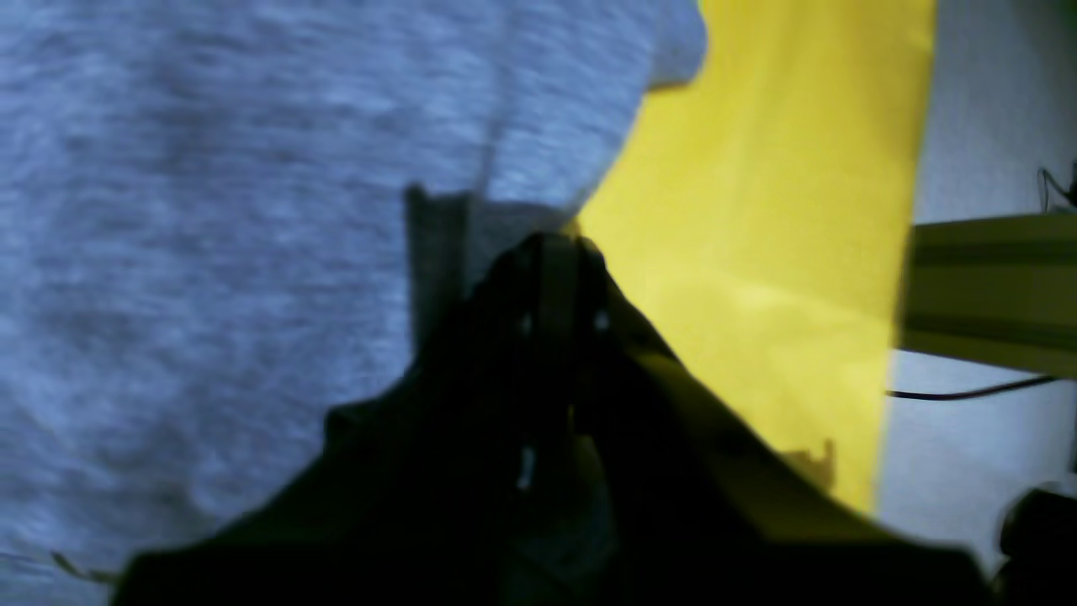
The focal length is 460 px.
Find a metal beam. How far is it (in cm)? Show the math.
Pixel: (992, 286)
Edges: (987, 219), (987, 363)
Size in the image = 363 - 219 = 144 px
Actual size: about 6.2 cm
Distance = focal length * actual size / size in the image = 460 * 6.2 / 144 = 19.8 cm
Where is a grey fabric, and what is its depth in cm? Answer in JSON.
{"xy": [253, 167], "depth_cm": 8.2}
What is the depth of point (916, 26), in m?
0.129
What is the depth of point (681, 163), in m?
0.115
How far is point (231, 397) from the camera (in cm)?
8.5
